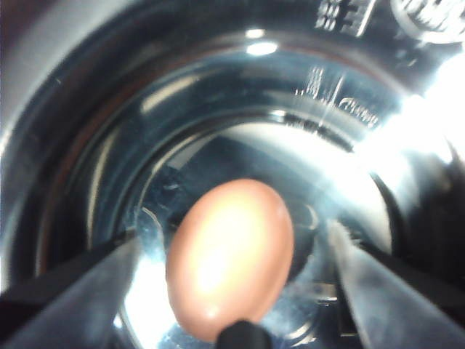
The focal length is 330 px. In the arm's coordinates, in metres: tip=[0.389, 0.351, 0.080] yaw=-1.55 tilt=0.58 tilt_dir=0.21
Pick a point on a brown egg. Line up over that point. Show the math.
Brown egg: pixel (229, 262)
Going straight down, the gripper lands at: (238, 236)
Error right in the image ≈ 0.001 m
Error up in the image ≈ -0.008 m
Image right, in the arm's axes = (cos(yaw), sin(yaw)) = (cos(-1.55), sin(-1.55)) = (0.021, -1.000)
Image up, in the arm's axes = (-sin(yaw), cos(yaw)) = (1.000, 0.021)
Move = error right × image right + error up × image up = 0.001 × (0.021, -1.000) + (-0.008) × (1.000, 0.021) = (-0.008, -0.001) m
Target = tip + move = (0.389, 0.351) + (-0.008, -0.001) = (0.381, 0.350) m
Length of the move = √((-0.008)² + (-0.001)²) = 0.008 m
Lined up already (within 0.02 m)? 0.008 < 0.02, so yes
